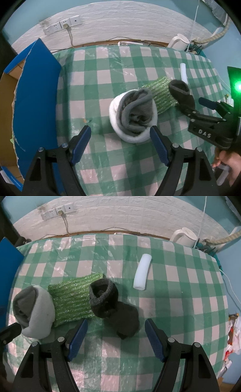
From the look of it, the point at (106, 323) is 15 centimetres from the camera.
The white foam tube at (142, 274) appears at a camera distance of 17 centimetres.
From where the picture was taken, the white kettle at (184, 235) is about 42 centimetres away.
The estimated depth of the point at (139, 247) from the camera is 18 centimetres.
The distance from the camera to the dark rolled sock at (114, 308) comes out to 13 centimetres.
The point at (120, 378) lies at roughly 12 centimetres from the camera.
